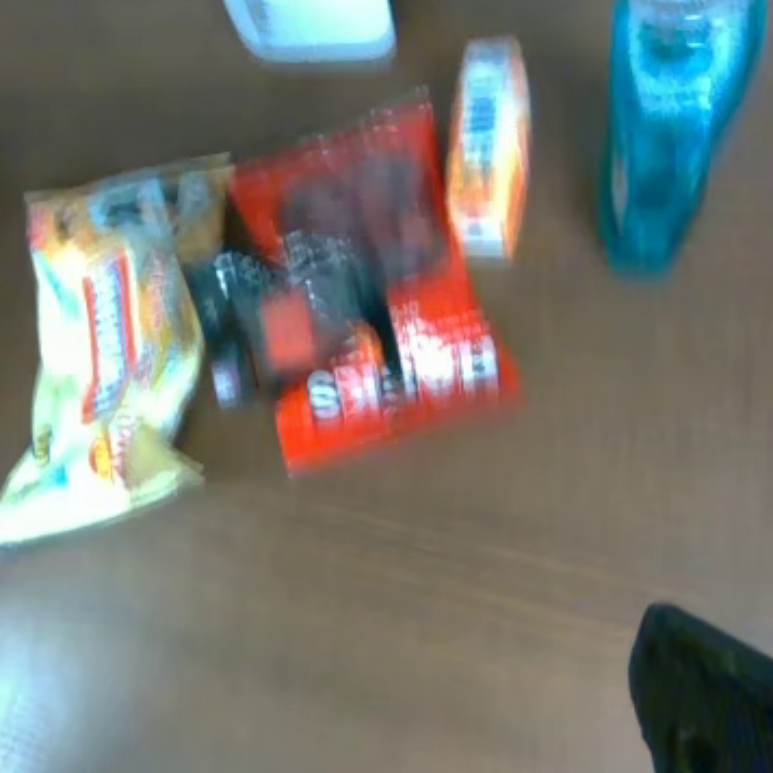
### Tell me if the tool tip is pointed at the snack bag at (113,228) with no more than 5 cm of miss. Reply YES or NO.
NO

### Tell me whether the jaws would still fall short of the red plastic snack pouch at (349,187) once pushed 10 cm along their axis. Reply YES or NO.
YES

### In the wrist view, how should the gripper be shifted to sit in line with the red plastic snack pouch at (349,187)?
right: 2.8 cm; up: 1.5 cm

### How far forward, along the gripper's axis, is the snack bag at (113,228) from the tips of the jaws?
30.1 cm

